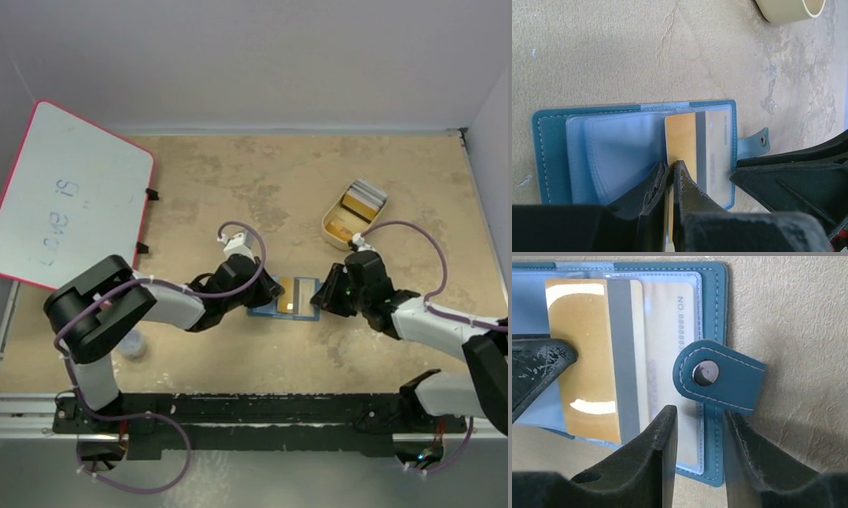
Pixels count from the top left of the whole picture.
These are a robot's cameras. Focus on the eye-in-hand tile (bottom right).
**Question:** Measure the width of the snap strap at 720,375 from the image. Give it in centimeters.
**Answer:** 2.2 cm

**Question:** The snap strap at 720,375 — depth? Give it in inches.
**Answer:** 4.8 in

